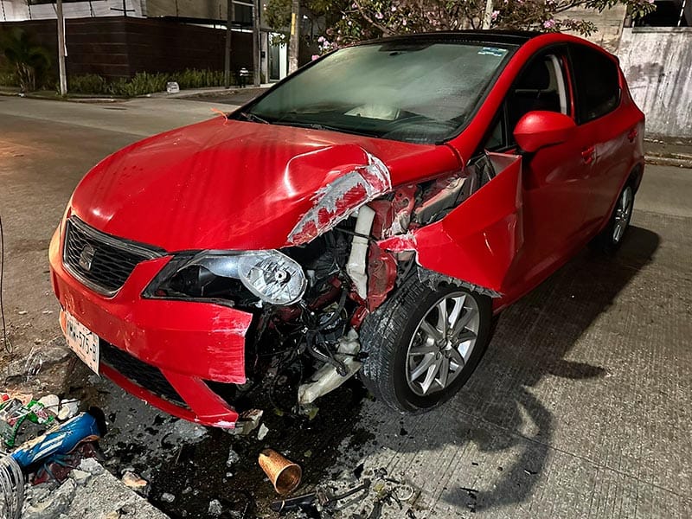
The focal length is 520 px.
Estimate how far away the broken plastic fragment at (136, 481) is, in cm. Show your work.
Endpoints: (122, 475), (148, 491)
True span: about 11.3 cm
Apparent span = sqrt((148 - 122)^2 + (491 - 475)^2) = 31 px
Distance from the camera = focal length * true span / apparent span = 520 * 11.3 / 31 = 189.5 cm
